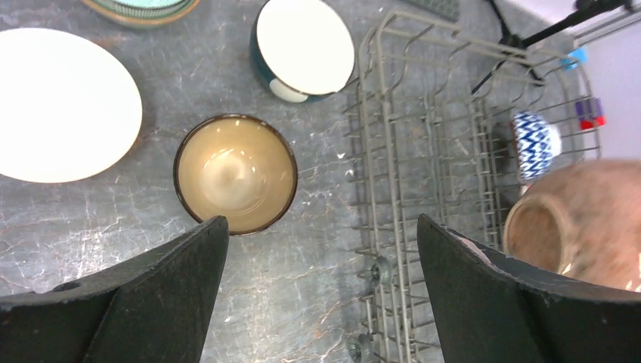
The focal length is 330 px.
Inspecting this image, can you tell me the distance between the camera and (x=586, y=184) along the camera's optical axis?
20.3cm

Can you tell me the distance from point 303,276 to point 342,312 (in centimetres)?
7.0

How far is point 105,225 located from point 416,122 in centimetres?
40.3

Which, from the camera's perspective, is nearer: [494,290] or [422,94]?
[494,290]

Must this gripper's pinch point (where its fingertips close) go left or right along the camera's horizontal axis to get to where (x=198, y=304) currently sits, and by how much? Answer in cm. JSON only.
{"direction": "left", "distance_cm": 4.2}

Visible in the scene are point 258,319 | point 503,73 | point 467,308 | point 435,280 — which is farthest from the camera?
point 503,73

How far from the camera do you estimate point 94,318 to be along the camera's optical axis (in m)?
0.06

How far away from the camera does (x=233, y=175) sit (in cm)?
34.5

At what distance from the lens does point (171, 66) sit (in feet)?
1.10

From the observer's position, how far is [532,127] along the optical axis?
46.8 centimetres

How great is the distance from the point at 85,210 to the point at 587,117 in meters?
0.88

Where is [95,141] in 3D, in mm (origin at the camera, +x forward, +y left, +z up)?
(253, 180, 32)

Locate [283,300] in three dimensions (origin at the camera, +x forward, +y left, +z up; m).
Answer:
(0.364, 0.047, -0.132)

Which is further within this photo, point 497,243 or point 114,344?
point 497,243

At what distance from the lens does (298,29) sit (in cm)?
33.8

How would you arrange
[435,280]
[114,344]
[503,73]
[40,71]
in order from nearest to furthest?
[114,344] → [435,280] → [40,71] → [503,73]

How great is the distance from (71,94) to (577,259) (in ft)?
1.21

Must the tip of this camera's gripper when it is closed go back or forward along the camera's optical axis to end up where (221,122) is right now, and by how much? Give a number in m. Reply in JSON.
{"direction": "forward", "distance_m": 0.147}

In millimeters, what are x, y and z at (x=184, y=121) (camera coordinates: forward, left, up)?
(337, 146, 63)

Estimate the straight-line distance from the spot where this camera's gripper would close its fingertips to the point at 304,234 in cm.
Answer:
23.8

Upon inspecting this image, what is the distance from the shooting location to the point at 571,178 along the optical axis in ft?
0.70

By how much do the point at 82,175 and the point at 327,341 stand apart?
0.30 m

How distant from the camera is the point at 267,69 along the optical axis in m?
0.32

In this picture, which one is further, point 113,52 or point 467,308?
point 113,52

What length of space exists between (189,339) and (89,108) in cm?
23.2

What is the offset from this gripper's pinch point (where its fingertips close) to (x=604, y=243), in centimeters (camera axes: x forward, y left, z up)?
(3.8, -16.3, -1.6)

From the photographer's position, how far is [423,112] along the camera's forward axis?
0.49 metres
